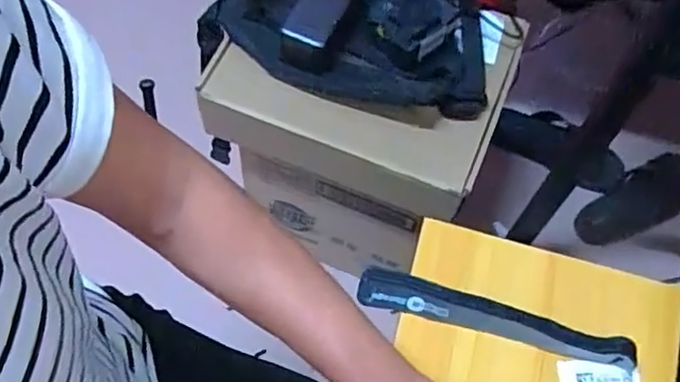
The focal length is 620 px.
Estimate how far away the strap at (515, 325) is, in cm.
45.1
